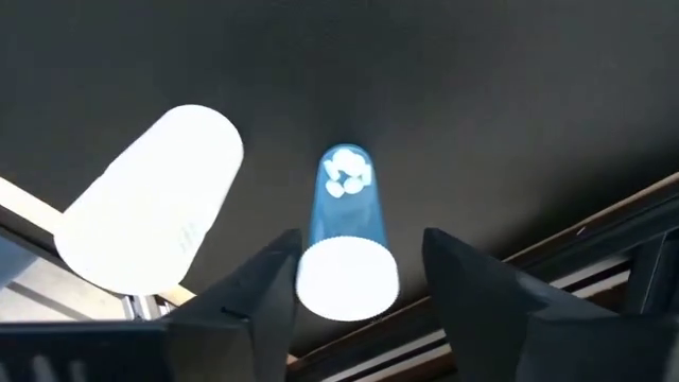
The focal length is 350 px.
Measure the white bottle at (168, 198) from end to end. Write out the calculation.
True size ≈ 6.3 cm
Endpoints: (90, 280), (235, 128)
Size in the image = √((235 - 90)² + (280 - 128)²) = 210 px
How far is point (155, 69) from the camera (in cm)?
11.7
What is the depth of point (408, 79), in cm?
11.6
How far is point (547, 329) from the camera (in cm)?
5.3
